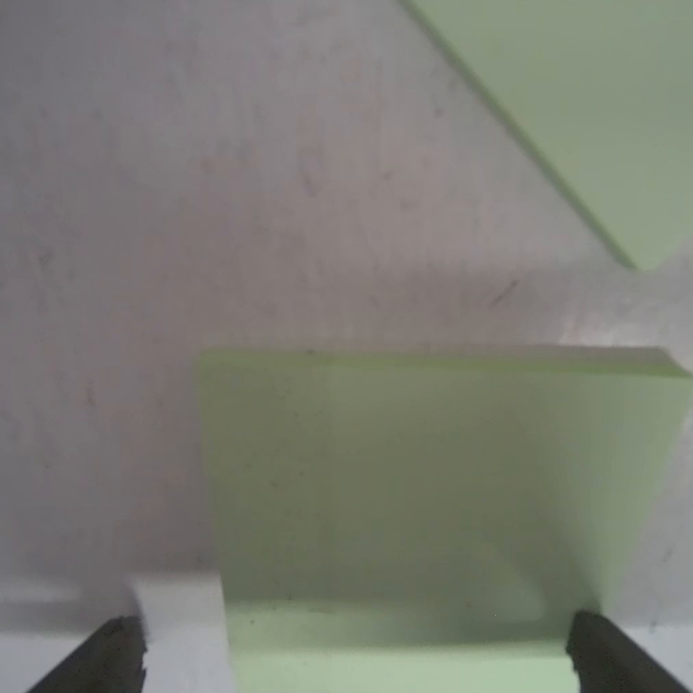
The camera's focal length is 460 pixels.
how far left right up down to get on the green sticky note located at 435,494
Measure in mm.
Right 19mm, then up 32mm
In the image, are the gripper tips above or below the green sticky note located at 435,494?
Below
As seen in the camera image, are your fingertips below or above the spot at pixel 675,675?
Above
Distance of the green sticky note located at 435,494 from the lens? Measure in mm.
~81mm
